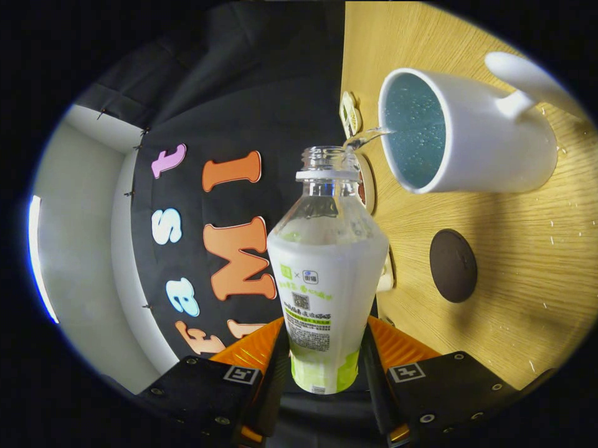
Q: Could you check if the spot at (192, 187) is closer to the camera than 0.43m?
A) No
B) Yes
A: A) No
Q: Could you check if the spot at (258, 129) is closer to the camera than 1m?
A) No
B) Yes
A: B) Yes
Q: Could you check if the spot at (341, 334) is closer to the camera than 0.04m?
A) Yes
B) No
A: B) No
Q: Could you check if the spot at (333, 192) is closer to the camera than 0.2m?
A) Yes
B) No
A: A) Yes
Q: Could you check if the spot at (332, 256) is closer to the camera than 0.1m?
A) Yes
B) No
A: A) Yes
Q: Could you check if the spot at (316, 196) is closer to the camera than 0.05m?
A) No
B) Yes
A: A) No
